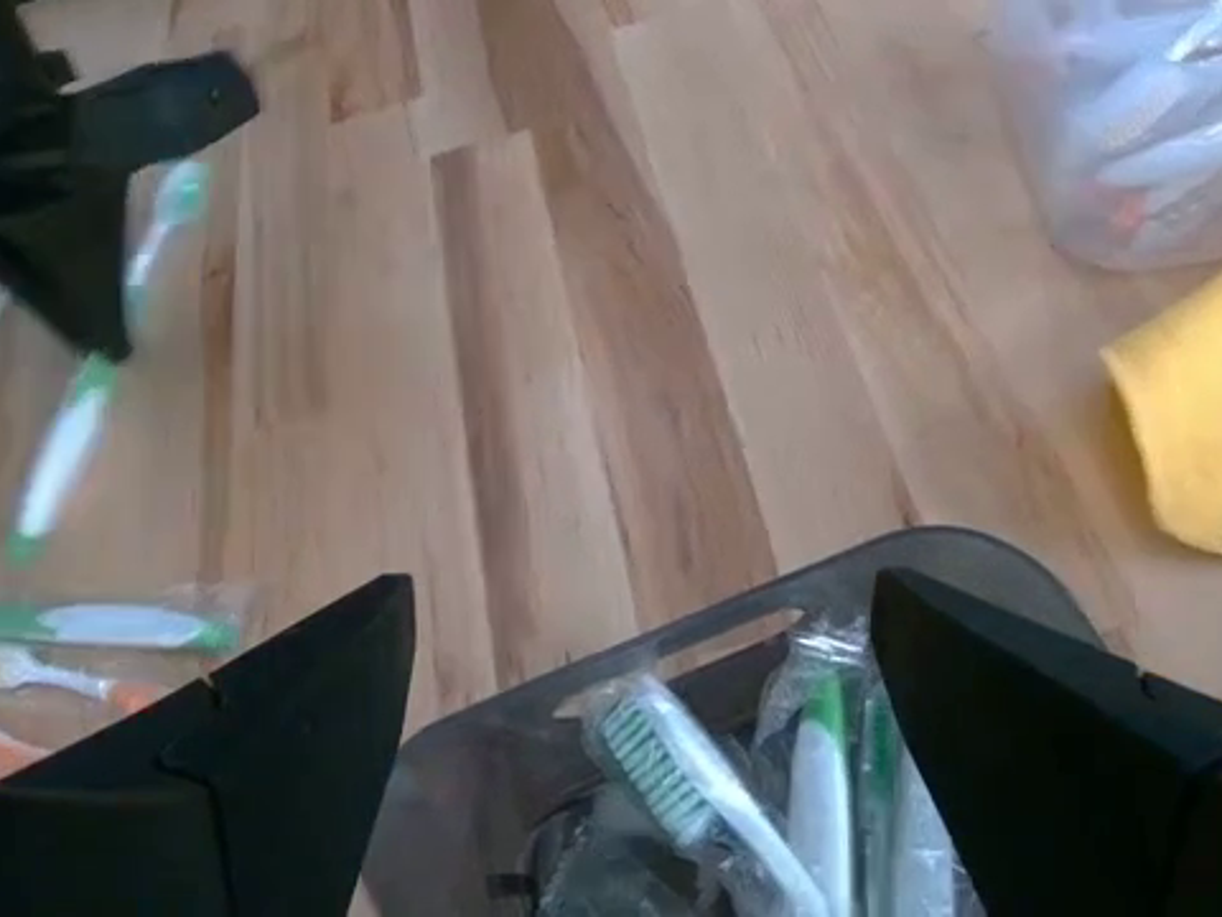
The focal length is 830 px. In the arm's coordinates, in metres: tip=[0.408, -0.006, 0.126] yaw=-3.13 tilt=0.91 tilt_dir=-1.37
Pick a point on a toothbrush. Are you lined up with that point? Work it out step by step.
Toothbrush: at (670, 762)
Going straight down, the gripper lands at: (710, 717)
Error right in the picture: about -0.008 m
Error up in the picture: about -0.009 m
Picture right, in the arm's axes = (cos(yaw), sin(yaw)) = (cos(-3.13), sin(-3.13)) = (-1.000, -0.012)
Picture up, in the arm's axes = (-sin(yaw), cos(yaw)) = (0.012, -1.000)
Move = error right * picture right + error up * picture up = -0.008 * (-1.000, -0.012) + (-0.009) * (0.012, -1.000) = (0.008, 0.009) m
Goal = tip + move = (0.408, -0.006) + (0.008, 0.009) = (0.416, 0.003) m
Distance to move = sqrt(0.008^2 + 0.009^2) = 0.012 m
Lined up (within 0.02 m)? 0.012 < 0.02, so yes
